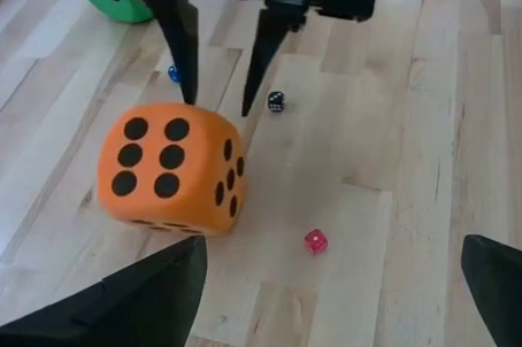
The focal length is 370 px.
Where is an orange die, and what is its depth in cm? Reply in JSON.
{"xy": [170, 163], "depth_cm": 23.4}
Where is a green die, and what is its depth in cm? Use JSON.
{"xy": [124, 8], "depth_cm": 41.0}
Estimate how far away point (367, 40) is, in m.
0.394
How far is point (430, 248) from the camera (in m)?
0.282
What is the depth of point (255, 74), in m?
0.252
